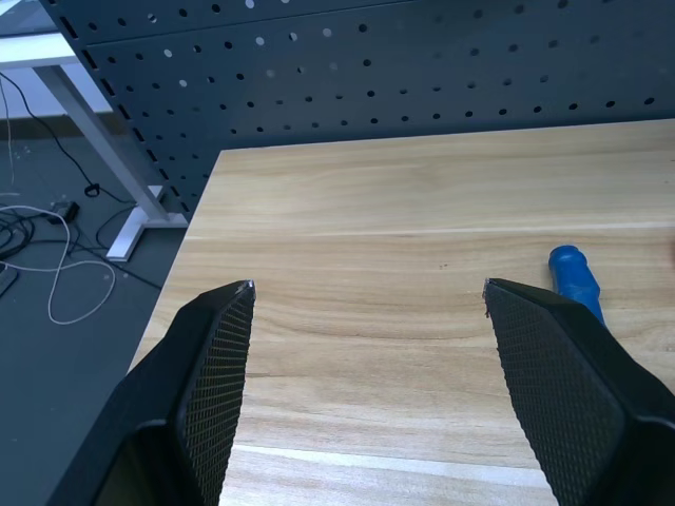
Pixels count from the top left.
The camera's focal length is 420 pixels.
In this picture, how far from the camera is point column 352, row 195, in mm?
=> 320 millimetres from the camera.
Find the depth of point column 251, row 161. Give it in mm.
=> Around 375 millimetres.
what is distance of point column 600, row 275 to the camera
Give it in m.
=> Roughly 0.234 metres from the viewpoint.
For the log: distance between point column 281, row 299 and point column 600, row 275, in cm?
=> Roughly 19.2 centimetres.
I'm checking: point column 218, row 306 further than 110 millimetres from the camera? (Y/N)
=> N
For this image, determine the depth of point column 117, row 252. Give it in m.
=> That's 1.392 metres.
